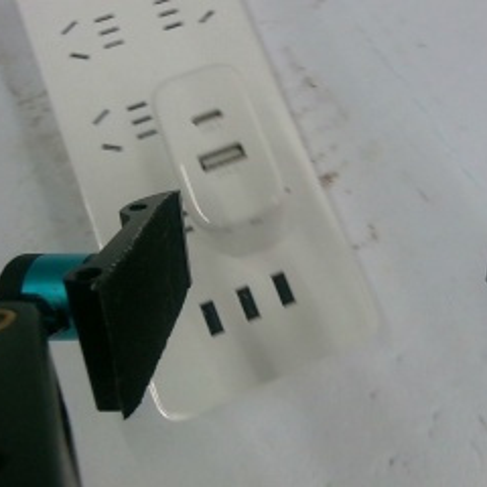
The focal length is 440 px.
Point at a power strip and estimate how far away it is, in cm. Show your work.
Position in the image: (173, 118)
Endpoints: (91, 213), (299, 140)
Size in the image = sqrt((299 - 91)^2 + (213 - 140)^2) = 220 px
Actual size: about 8.5 cm
Distance from the camera = focal length * actual size / size in the image = 440 * 8.5 / 220 = 17.0 cm
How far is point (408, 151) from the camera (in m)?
0.212
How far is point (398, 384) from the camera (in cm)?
18.9
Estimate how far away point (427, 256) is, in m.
0.202
